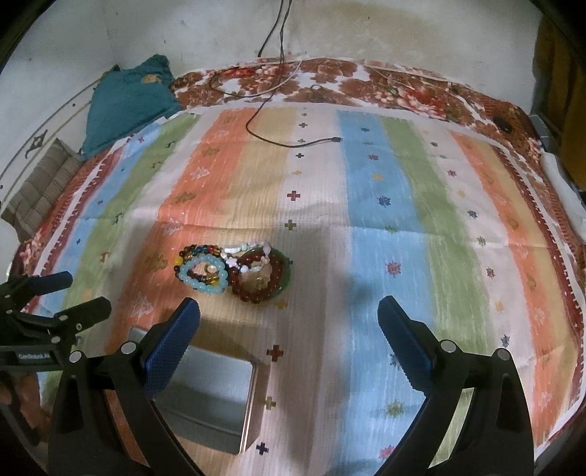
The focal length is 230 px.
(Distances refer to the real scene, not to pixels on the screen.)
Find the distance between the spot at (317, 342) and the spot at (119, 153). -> 69.1 cm
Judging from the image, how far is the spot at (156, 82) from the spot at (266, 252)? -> 86.6 cm
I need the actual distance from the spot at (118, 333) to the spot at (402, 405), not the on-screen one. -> 36.2 cm
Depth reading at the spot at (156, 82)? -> 59.9 cm
